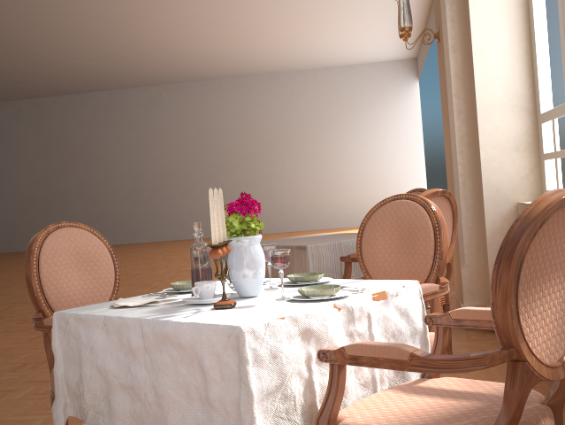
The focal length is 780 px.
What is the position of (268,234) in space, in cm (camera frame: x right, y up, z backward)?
(-35, -54, -1946)

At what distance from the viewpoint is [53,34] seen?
1329 cm

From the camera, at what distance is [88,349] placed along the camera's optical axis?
2162 millimetres

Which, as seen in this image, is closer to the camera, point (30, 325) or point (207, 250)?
point (207, 250)

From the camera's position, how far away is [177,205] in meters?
20.1

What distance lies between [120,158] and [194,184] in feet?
6.86

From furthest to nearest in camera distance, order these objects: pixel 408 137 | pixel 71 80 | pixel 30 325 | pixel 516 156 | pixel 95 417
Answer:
1. pixel 408 137
2. pixel 71 80
3. pixel 30 325
4. pixel 516 156
5. pixel 95 417

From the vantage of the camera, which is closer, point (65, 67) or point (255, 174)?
point (65, 67)

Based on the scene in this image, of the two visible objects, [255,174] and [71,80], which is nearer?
[71,80]

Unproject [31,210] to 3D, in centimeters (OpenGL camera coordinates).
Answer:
(-666, 6, -2061)

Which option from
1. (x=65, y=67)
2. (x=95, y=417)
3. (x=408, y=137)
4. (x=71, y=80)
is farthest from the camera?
(x=408, y=137)

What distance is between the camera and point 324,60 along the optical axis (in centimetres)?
1843

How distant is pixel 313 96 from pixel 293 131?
1000 mm

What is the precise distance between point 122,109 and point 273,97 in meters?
3.96

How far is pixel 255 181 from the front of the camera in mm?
19817

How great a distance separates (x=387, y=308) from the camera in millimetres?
2222

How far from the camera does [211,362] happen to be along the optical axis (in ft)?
6.03

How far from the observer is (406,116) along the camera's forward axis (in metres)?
19.3

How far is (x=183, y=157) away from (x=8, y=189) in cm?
486

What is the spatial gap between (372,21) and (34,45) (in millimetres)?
6183

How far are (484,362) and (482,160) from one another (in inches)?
135

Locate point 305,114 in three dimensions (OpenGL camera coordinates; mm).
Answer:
(570, 2441, -19606)

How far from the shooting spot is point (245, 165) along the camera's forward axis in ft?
65.1
